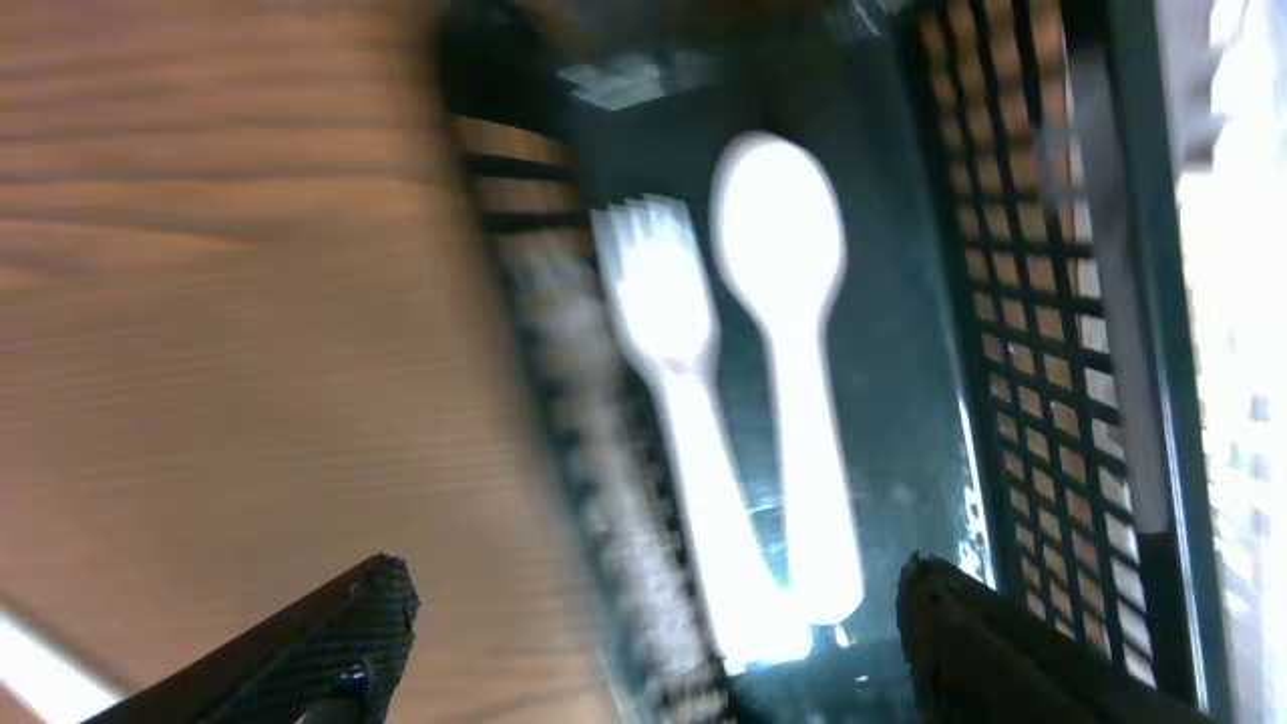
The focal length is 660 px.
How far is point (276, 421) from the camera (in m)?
0.23
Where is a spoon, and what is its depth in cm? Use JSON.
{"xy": [775, 218], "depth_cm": 20.3}
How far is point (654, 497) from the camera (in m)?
0.23
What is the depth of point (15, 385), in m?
0.23
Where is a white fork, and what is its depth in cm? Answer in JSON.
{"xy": [650, 260], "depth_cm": 21.0}
